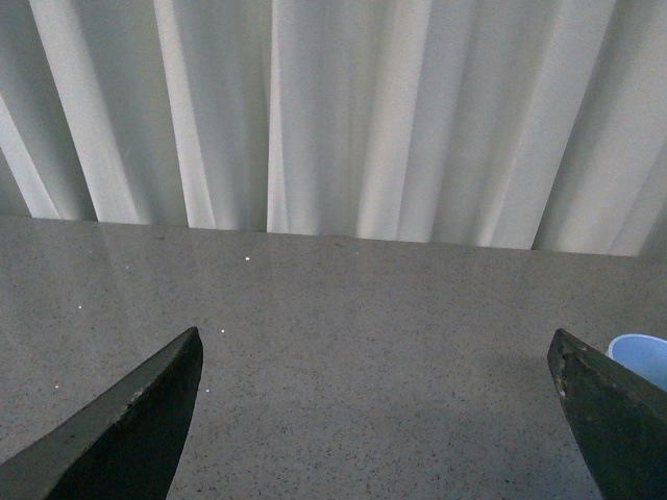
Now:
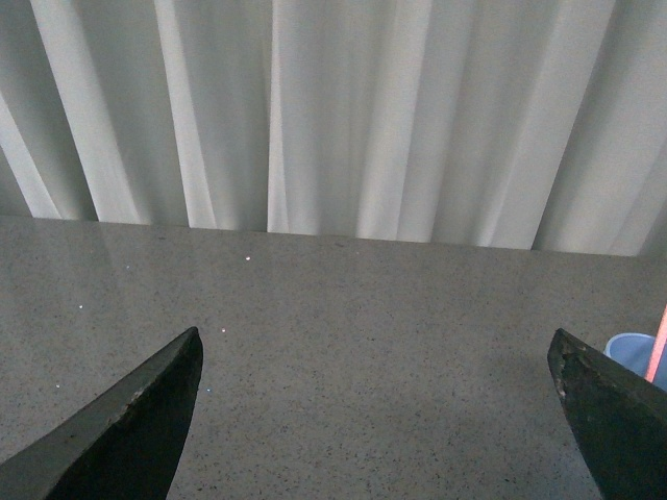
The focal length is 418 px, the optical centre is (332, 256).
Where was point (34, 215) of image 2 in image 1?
[34, 215]
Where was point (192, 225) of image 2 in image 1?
[191, 225]
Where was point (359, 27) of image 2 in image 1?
[358, 27]
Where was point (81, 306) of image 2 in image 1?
[80, 307]
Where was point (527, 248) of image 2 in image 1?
[528, 248]
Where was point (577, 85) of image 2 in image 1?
[577, 85]
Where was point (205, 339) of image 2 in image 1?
[205, 339]
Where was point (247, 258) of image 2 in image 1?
[246, 258]
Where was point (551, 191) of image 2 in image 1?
[551, 191]
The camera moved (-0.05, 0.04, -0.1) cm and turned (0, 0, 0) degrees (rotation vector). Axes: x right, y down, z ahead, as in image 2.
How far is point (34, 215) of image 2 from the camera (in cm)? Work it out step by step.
Match in image 1: (34, 215)
Lens distortion: small
With the camera's turn undone = (34, 215) rotated by (0, 0, 0) degrees = (34, 215)
Shift in x = 34 - 34 = 0 px, too small to triangulate
Estimated depth ≈ 71.9 cm
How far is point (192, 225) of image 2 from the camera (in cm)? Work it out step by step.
Match in image 1: (191, 225)
Lens distortion: small
With the camera's turn undone = (191, 225) rotated by (0, 0, 0) degrees = (191, 225)
Shift in x = 191 - 192 = -1 px, too small to triangulate
Estimated depth ≈ 69.9 cm
